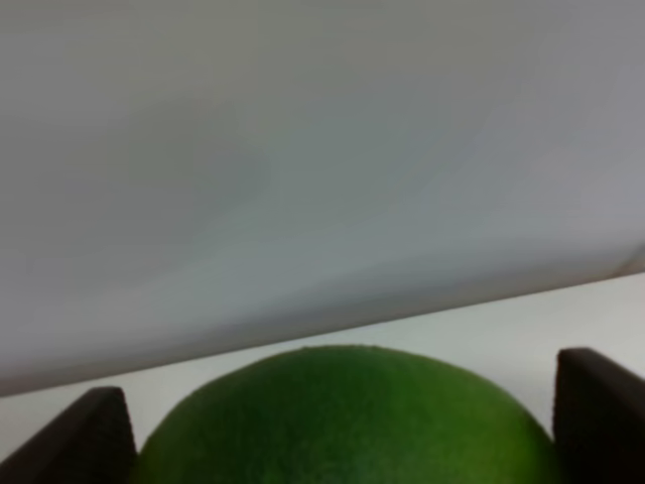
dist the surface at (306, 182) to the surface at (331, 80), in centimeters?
About 5.7 cm, straight-line.

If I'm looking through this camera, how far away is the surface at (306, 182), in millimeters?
265 mm or so.

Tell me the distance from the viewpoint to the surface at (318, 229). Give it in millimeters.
Roughly 297 mm from the viewpoint.

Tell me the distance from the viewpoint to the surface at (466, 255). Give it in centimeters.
The depth is 34.8 cm.

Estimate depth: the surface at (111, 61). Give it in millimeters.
Maybe 194 mm.

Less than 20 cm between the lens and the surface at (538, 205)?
No

